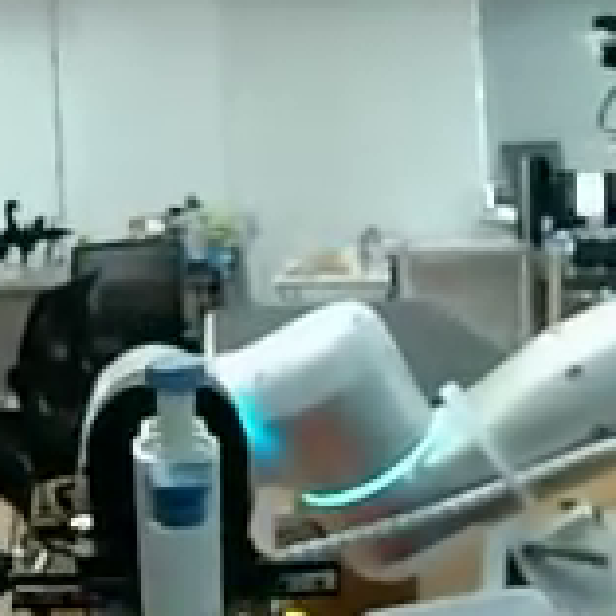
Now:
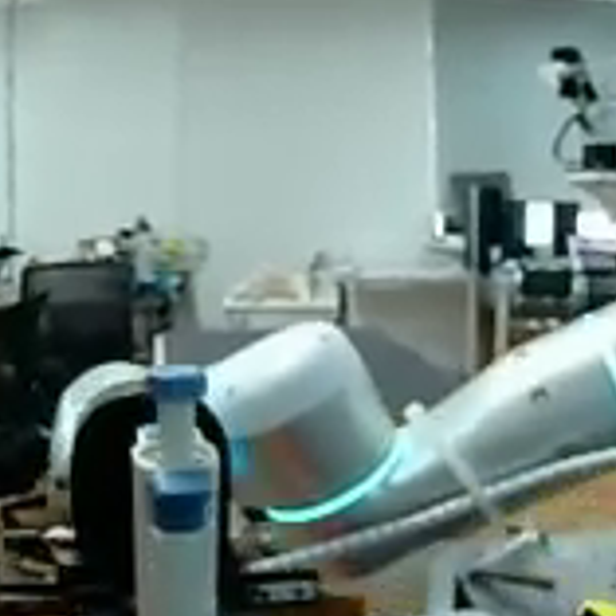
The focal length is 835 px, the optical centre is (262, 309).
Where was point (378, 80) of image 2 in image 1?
[424, 51]
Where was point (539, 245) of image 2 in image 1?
[591, 215]
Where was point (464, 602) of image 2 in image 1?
[517, 578]
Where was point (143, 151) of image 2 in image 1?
[190, 128]
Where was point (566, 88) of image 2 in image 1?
[610, 57]
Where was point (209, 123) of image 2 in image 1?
[256, 99]
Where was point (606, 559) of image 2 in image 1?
out of view
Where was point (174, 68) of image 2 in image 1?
[219, 45]
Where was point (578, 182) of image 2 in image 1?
out of view
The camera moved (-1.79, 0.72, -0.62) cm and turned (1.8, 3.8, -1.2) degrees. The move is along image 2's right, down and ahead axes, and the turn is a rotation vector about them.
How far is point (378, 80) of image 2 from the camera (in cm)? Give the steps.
Same point in image 1: (424, 51)
Lens distortion: too large to triangulate
Estimated depth ≈ 496.2 cm
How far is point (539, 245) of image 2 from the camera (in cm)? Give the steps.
Same point in image 1: (591, 215)
Lens distortion: too large to triangulate
Estimated depth ≈ 504.0 cm
